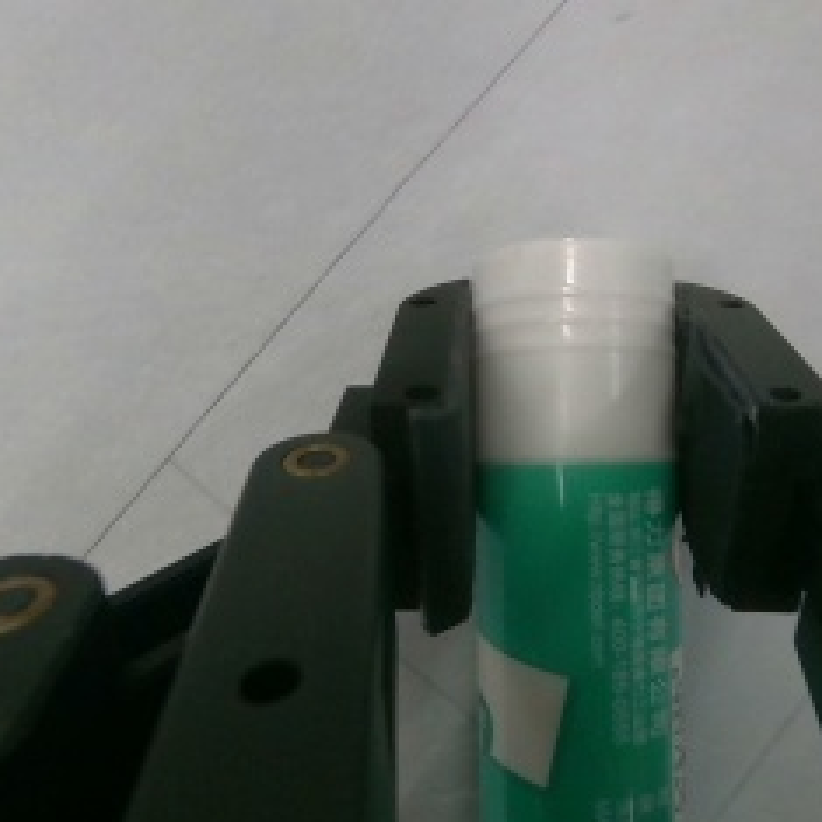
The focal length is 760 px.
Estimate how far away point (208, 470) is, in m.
0.111
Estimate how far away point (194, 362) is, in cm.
11.3
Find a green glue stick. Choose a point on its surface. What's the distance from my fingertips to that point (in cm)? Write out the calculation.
Where the fingertips would meet: at (551, 387), depth ≈ 10.8 cm
Green glue stick: at (571, 295), depth ≈ 8.6 cm
Ahead = object depth − fingertip depth = 8.6 − 10.8 = -2.2 cm
Right of the fingertips ≈ 0.1 cm
Down from the fingertips ≈ -0.9 cm
Distance = √(ahead² + right² + down²) = √((-2.2)² + 0.1² + (-0.9)²) = 2.4 cm
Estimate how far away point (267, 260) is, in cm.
11.4
